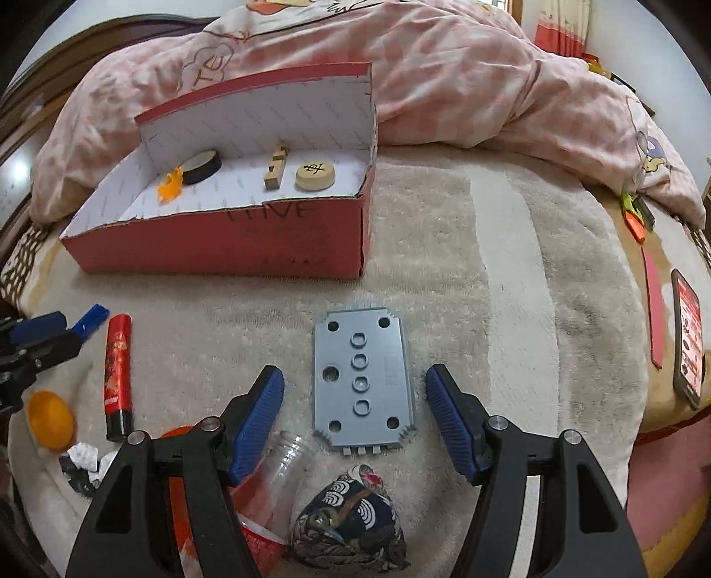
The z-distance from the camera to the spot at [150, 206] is 211 millimeters.
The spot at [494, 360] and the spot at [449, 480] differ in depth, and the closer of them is the spot at [449, 480].
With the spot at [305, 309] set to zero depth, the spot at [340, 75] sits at 37 millimeters.
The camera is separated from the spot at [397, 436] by 98 millimeters.
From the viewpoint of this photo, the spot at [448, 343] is 124 millimeters away.
